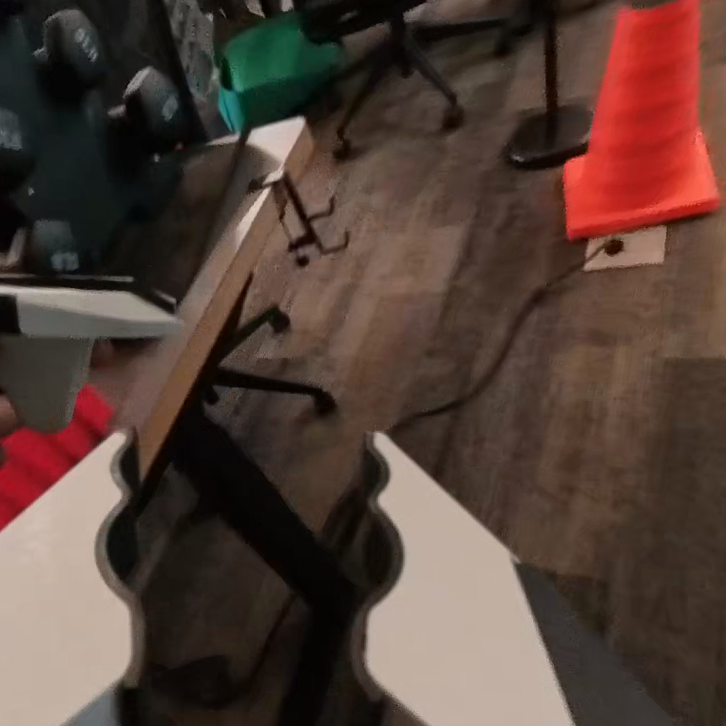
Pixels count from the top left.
- I'd like the distance from the camera to point (633, 701).
- 2.7 in
- whether point (526, 711) is farther from the viewer than point (365, 237)
Return a boolean.
- false
- What's the camera's distance to point (581, 119)?
- 74.7 in
- For my depth test, please say which of point (14, 326) and point (635, 445) is the farther object.
- point (635, 445)
